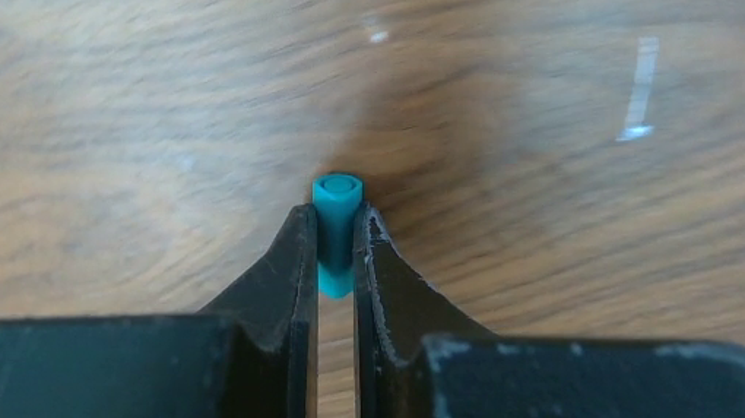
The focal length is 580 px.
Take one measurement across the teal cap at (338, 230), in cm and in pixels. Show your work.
Real span: about 3.2 cm
Endpoints: (338, 174), (338, 297)
Span in pixels = 297 - 174 = 123 px
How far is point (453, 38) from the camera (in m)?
0.130
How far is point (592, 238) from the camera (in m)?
0.143
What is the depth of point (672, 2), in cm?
12.0
